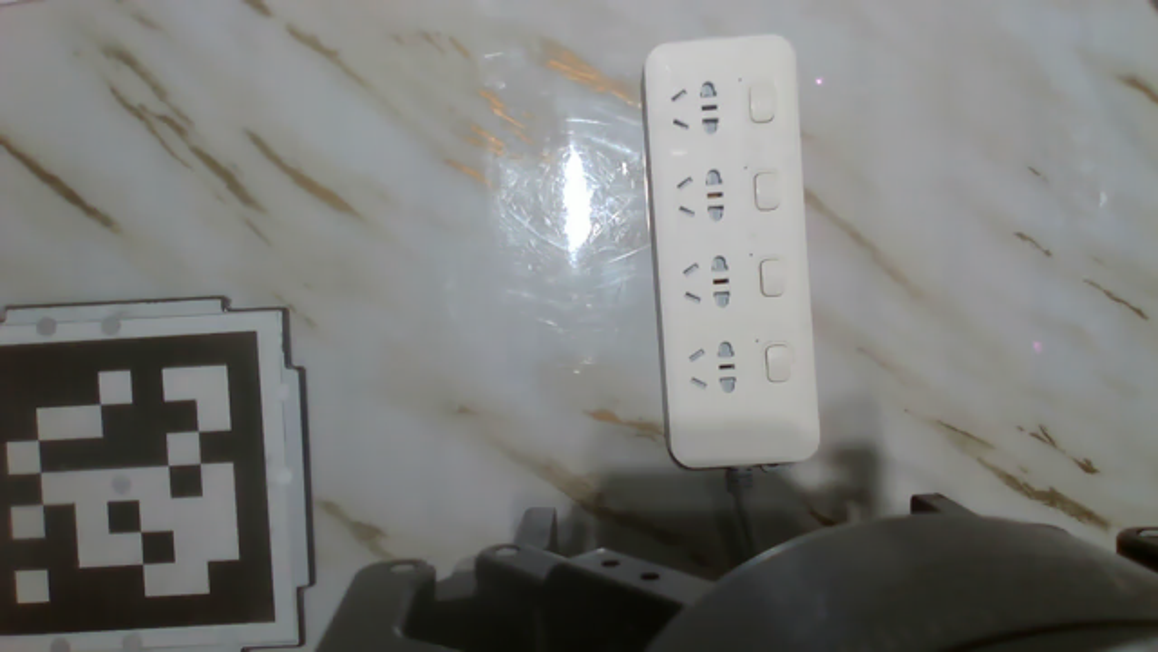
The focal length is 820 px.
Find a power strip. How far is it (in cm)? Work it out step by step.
Pixel: (726, 178)
Edges: (716, 41), (744, 464)
Apparent span = √((744 − 716)² + (464 − 41)²) = 424 px
True span ≈ 20.9 cm
Depth = focal length × true span ÷ apparent span = 820 × 20.9 ÷ 424 = 40.4 cm
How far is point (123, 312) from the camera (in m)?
0.43
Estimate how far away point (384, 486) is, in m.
0.43
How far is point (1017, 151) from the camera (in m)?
0.43
